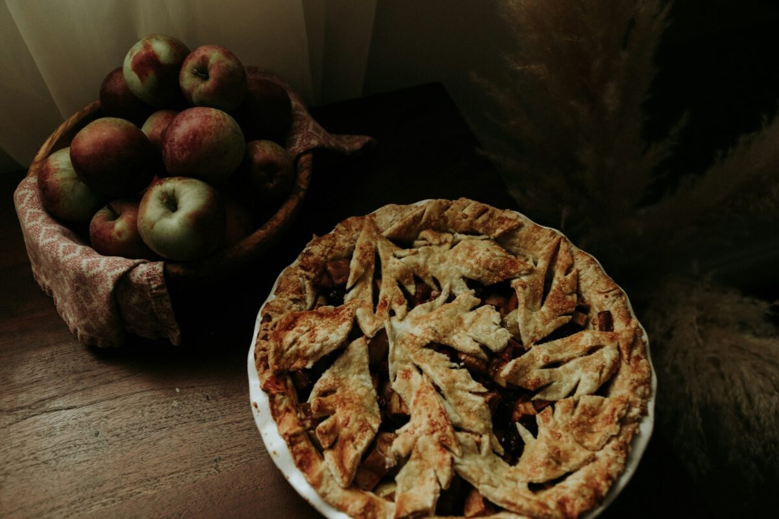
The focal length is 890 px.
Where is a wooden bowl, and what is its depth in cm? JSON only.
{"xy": [221, 257], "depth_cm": 76.8}
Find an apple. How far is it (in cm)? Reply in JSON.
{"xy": [113, 157], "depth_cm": 76.1}
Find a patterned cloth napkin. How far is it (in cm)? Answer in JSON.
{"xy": [122, 279], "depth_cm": 74.8}
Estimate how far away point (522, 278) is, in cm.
77.2
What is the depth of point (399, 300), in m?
0.765
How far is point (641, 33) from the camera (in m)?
0.749
